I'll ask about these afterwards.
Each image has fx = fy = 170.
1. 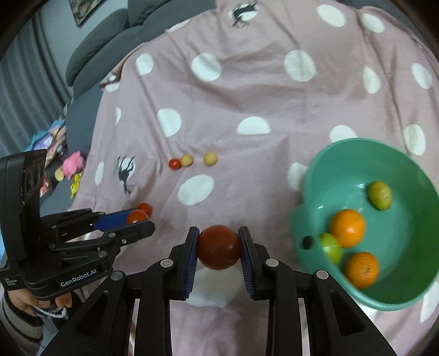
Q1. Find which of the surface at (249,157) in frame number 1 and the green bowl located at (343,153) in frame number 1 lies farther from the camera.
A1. surface at (249,157) in frame number 1

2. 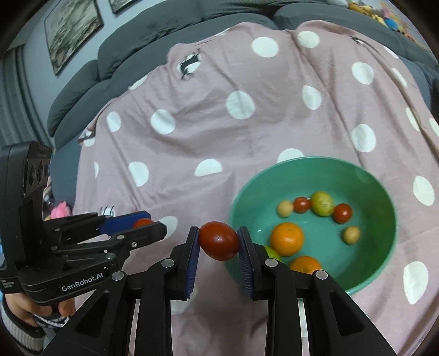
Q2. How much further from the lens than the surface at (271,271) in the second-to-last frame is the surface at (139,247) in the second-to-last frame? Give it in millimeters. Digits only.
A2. 152

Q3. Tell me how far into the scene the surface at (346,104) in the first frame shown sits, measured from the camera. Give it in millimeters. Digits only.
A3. 267

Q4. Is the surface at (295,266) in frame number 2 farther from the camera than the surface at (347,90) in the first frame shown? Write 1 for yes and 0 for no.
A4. 0

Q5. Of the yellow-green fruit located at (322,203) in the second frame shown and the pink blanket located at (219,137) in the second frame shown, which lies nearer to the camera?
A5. yellow-green fruit

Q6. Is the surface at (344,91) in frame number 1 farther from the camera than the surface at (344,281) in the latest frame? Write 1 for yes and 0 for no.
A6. 1

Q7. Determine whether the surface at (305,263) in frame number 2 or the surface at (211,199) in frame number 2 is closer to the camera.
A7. surface at (305,263) in frame number 2

